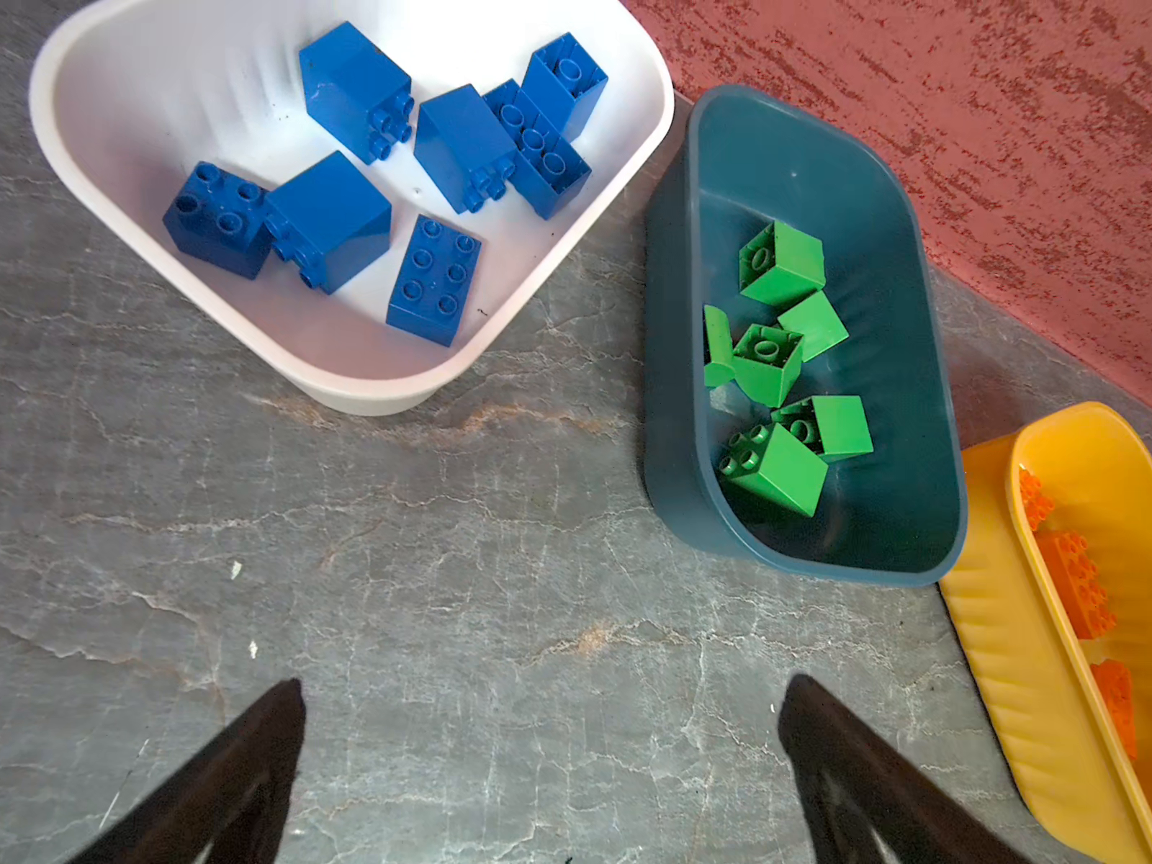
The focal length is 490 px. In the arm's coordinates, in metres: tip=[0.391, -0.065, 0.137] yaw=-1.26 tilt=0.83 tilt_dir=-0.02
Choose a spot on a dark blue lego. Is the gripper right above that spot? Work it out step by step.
Dark blue lego: pixel (440, 259)
Where the gripper would land: (438, 647)
Gap right in the picture ~ -0.012 m
Gap up in the picture ~ 0.160 m
Picture right, in the arm's axes = (cos(yaw), sin(yaw)) = (cos(-1.26), sin(-1.26)) = (0.306, -0.952)
Picture up, in the arm's axes = (-sin(yaw), cos(yaw)) = (0.952, 0.306)
Move = gap right * picture right + gap up * picture up = -0.012 * (0.306, -0.952) + 0.160 * (0.952, 0.306) = (0.149, 0.060) m
New position = tip + move = (0.391, -0.065) + (0.149, 0.060) = (0.540, -0.005) m
Length of the move = sqrt(0.149**2 + 0.060**2) = 0.161 m
Lined up (within 0.02 m)? 0.161 >= 0.02, so no
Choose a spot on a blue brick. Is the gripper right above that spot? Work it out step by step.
Blue brick: pixel (214, 220)
Where the gripper would land: (438, 647)
Gap right in the picture ~ -0.102 m
Gap up in the picture ~ 0.157 m
Picture right, in the arm's axes = (cos(yaw), sin(yaw)) = (cos(-1.26), sin(-1.26)) = (0.306, -0.952)
Picture up, in the arm's axes = (-sin(yaw), cos(yaw)) = (0.952, 0.306)
Move = gap right * picture right + gap up * picture up = -0.102 * (0.306, -0.952) + 0.157 * (0.952, 0.306) = (0.118, 0.145) m
New position = tip + move = (0.391, -0.065) + (0.118, 0.145) = (0.509, 0.080) m
Length of the move = sqrt(0.118**2 + 0.145**2) = 0.187 m
Lined up (within 0.02 m)? 0.187 >= 0.02, so no
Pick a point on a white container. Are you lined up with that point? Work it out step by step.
White container: pixel (166, 85)
Where the gripper would land: (438, 647)
Gap right in the picture ~ -0.121 m
Gap up in the picture ~ 0.198 m
Picture right, in the arm's axes = (cos(yaw), sin(yaw)) = (cos(-1.26), sin(-1.26)) = (0.306, -0.952)
Picture up, in the arm's axes = (-sin(yaw), cos(yaw)) = (0.952, 0.306)
Move = gap right * picture right + gap up * picture up = -0.121 * (0.306, -0.952) + 0.198 * (0.952, 0.306) = (0.151, 0.176) m
New position = tip + move = (0.391, -0.065) + (0.151, 0.176) = (0.542, 0.111) m
Length of the move = sqrt(0.151**2 + 0.176**2) = 0.232 m
Lined up (within 0.02 m)? 0.232 >= 0.02, so no
